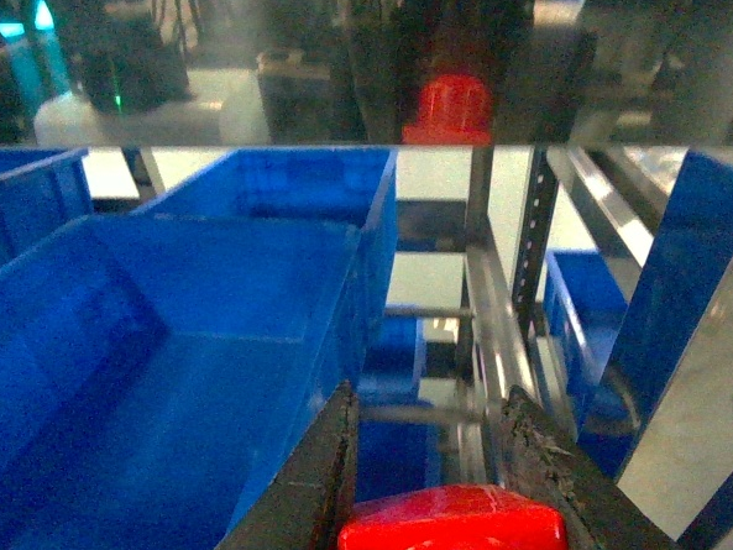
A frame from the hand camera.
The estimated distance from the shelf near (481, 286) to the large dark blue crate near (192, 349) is 0.425 meters.
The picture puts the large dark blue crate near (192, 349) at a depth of 0.619 meters.
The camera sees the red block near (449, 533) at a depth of 0.067 meters.
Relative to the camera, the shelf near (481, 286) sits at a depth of 0.762 meters.
